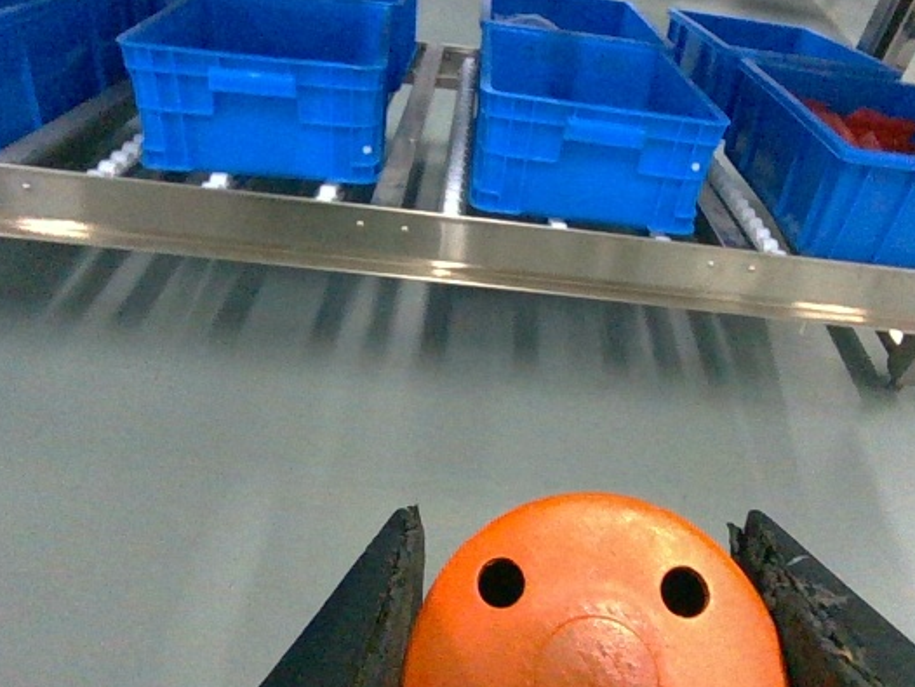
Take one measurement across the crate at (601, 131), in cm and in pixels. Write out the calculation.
Actual size ≈ 31.2 cm
Edge pixels: (478, 116), (716, 145)
Apparent size = sqrt((716 - 478)^2 + (145 - 116)^2) = 240 px
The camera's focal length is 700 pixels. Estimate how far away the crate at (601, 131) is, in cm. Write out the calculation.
Depth = focal length * actual size / apparent size = 700 * 31.2 / 240 = 91.0 cm
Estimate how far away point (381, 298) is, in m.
1.33
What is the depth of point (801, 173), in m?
1.03
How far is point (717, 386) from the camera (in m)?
1.26
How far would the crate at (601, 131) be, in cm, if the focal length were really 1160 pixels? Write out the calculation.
Depth = focal length * actual size / apparent size = 1160 * 31.2 / 240 = 150.8 cm
